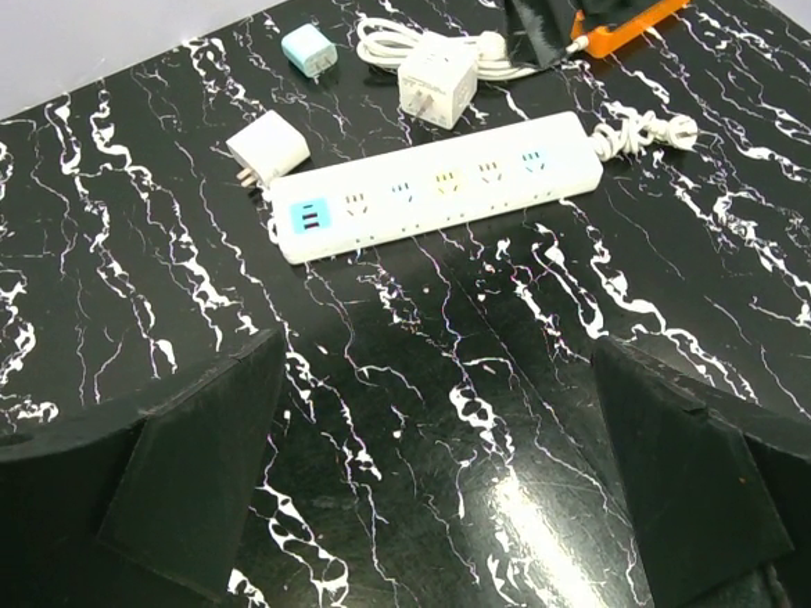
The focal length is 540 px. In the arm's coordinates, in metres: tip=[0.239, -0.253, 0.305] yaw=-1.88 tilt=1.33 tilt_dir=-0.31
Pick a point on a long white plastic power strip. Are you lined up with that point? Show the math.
Long white plastic power strip: at (337, 209)
Spot straight below the gripper: (440, 479)
Offset right in the image ≈ -0.095 m
Offset up in the image ≈ 0.221 m
Image right, in the arm's axes = (cos(yaw), sin(yaw)) = (cos(-1.88), sin(-1.88)) = (-0.304, -0.953)
Image up, in the arm's axes = (-sin(yaw), cos(yaw)) = (0.953, -0.304)
Move = offset right · image right + offset up · image up = -0.095 · (-0.304, -0.953) + 0.221 · (0.953, -0.304) = (0.239, 0.023) m
Goal = tip + move = (0.239, -0.253) + (0.239, 0.023) = (0.478, -0.230) m
Distance to move = √(0.239² + 0.023²) = 0.240 m
Lined up (within 0.02 m)? 0.240 ≥ 0.02, so no
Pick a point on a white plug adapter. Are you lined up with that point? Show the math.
White plug adapter: at (269, 147)
Spot straight below the gripper: (440, 479)
Offset right in the image ≈ -0.165 m
Offset up in the image ≈ 0.289 m
Image right, in the arm's axes = (cos(yaw), sin(yaw)) = (cos(-1.88), sin(-1.88)) = (-0.304, -0.953)
Image up, in the arm's axes = (-sin(yaw), cos(yaw)) = (0.953, -0.304)
Move = offset right · image right + offset up · image up = -0.165 · (-0.304, -0.953) + 0.289 · (0.953, -0.304) = (0.326, 0.069) m
Goal = tip + move = (0.239, -0.253) + (0.326, 0.069) = (0.565, -0.184) m
Distance to move = √(0.326² + 0.069²) = 0.333 m
Lined up (within 0.02 m)? 0.333 ≥ 0.02, so no
